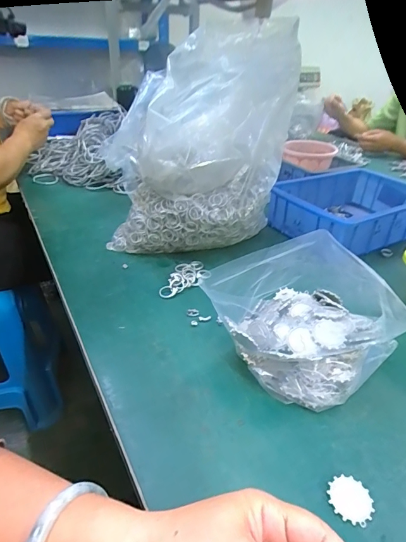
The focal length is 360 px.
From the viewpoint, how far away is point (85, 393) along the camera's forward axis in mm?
1194

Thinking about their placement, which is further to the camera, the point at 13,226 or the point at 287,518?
the point at 13,226

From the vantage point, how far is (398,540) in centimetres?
26.8

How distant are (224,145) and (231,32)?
218 mm

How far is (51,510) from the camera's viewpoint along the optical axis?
0.664 feet

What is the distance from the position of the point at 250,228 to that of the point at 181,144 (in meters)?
0.179

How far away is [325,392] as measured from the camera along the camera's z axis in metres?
0.351

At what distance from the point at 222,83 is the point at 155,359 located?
386 millimetres

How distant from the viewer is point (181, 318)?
0.471 metres

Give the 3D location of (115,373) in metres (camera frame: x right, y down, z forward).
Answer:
(-0.093, 0.109, 0.383)

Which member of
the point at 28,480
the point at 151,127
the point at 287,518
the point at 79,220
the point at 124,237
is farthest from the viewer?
the point at 79,220

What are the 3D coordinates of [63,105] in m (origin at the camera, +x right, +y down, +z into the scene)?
(-0.516, -0.612, 1.330)

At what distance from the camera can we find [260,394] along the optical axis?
14.92 inches

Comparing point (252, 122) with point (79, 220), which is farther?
point (79, 220)

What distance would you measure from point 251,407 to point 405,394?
0.169 m

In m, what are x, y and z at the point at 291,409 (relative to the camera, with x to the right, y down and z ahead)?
(0.090, 0.140, 0.364)

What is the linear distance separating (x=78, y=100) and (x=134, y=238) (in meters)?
0.966

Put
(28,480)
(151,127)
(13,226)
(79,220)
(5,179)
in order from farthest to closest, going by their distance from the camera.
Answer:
(13,226) > (5,179) > (79,220) > (151,127) > (28,480)

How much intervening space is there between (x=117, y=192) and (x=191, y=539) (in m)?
0.770

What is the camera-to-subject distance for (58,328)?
1265 mm

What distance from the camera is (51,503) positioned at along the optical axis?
0.672ft

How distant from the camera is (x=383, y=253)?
652 mm

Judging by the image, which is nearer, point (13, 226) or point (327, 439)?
point (327, 439)
